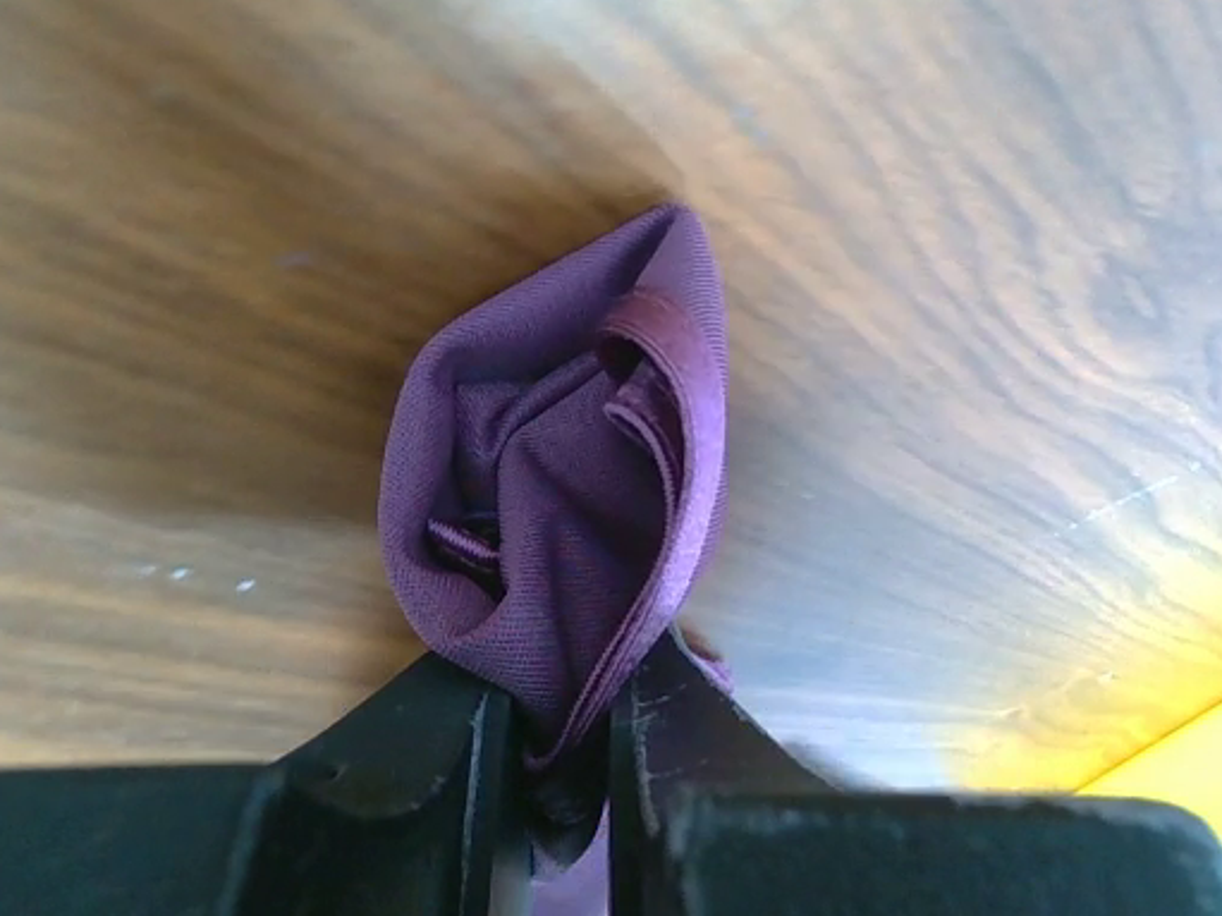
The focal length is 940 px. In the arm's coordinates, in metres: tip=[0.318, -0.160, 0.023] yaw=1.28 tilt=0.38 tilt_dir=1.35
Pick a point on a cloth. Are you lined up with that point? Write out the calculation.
Cloth: pixel (553, 472)
Where the gripper would land: (551, 523)
Offset right in the picture ≈ -0.005 m
Offset up in the picture ≈ 0.037 m
Picture right, in the arm's axes = (cos(yaw), sin(yaw)) = (cos(1.28), sin(1.28)) = (0.287, 0.958)
Picture up, in the arm's axes = (-sin(yaw), cos(yaw)) = (-0.958, 0.287)
Move = offset right × picture right + offset up × picture up = -0.005 × (0.287, 0.958) + 0.037 × (-0.958, 0.287) = (-0.037, 0.006) m
Target = tip + move = (0.318, -0.160) + (-0.037, 0.006) = (0.281, -0.154) m
Length of the move = √((-0.037)² + 0.006²) = 0.037 m
Lined up (within 0.02 m)? 0.037 ≥ 0.02, so no
